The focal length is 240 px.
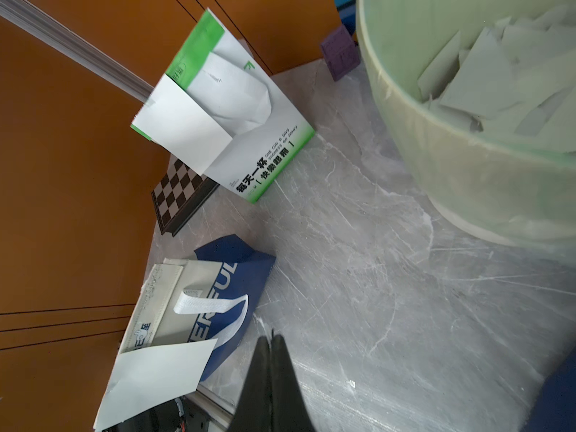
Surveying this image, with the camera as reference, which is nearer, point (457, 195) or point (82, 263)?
point (457, 195)

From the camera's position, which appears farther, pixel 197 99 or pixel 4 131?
pixel 4 131

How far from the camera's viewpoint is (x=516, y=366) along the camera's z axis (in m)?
0.308

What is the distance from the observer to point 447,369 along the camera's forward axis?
0.337 metres

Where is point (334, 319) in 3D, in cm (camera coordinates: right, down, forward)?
(7.7, 16.2, 41.9)

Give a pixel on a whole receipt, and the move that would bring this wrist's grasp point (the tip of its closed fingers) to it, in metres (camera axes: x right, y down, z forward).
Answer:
(181,125), offset (-0.163, -0.183, 0.274)

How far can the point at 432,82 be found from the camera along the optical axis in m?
0.305

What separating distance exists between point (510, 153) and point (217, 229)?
56.7 cm

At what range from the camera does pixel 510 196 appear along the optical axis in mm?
118

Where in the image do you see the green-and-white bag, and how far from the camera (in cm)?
(270,149), 47.0 cm

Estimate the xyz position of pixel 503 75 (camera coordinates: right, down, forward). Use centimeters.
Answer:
(23.7, -14.4, 28.2)

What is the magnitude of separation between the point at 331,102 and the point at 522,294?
0.410m

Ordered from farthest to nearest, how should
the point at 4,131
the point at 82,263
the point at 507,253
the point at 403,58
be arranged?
the point at 82,263 > the point at 4,131 > the point at 507,253 > the point at 403,58

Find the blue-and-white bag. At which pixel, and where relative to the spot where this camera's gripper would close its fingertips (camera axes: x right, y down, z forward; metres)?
(231, 270), offset (-0.075, 0.023, 0.246)

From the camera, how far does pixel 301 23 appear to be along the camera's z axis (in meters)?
0.485

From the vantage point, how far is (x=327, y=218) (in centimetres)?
46.0

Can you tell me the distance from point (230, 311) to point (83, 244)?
53.8 centimetres

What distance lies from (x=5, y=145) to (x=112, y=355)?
1.931 ft

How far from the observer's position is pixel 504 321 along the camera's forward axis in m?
0.320

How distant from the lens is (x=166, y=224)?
649mm
